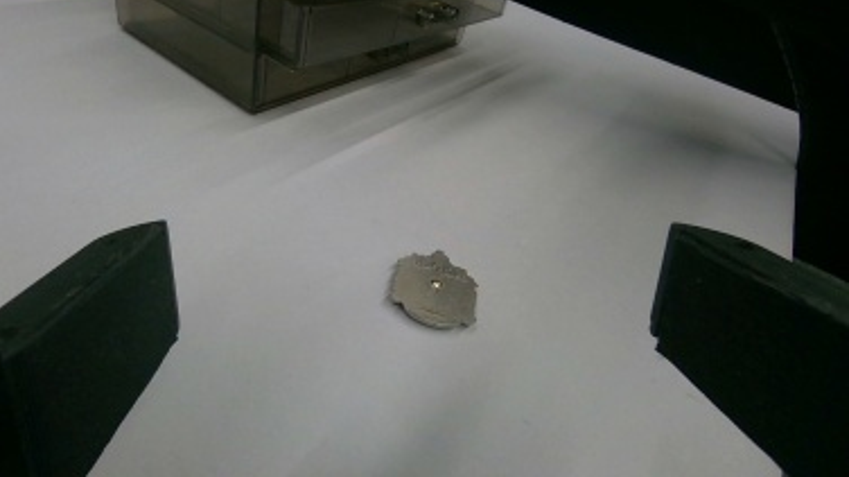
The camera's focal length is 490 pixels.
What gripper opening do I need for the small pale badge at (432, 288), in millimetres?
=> Maybe 35 mm.
